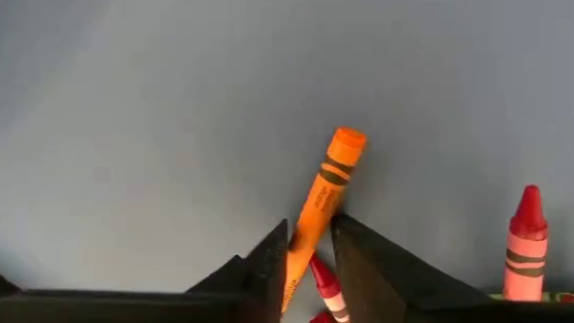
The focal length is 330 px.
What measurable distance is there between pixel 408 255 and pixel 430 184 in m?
0.027

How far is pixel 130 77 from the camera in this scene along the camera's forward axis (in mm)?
92

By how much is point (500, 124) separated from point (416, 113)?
0.068 ft

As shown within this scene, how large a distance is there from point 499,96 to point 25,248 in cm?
16.2

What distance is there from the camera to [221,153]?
0.097m

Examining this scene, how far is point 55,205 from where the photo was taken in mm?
111

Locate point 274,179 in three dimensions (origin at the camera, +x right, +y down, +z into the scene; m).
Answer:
(-0.004, 0.005, 0.098)

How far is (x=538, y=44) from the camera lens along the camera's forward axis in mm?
78

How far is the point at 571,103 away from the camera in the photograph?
0.268ft

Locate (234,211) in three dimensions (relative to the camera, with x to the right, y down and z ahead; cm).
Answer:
(-1.6, 1.6, 10.3)

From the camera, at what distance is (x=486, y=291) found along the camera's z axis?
0.344 feet

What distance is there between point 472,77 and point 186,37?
7.2 cm

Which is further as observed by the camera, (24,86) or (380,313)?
(24,86)

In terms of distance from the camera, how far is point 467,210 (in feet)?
0.311

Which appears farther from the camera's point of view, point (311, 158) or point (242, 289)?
point (311, 158)

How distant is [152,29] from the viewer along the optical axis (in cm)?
8.6

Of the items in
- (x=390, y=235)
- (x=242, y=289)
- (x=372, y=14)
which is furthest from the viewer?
(x=390, y=235)

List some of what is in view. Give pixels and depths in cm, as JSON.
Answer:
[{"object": "orange crayon", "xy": [326, 195], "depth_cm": 9.4}, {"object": "red crayon", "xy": [329, 300], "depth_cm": 10.8}]
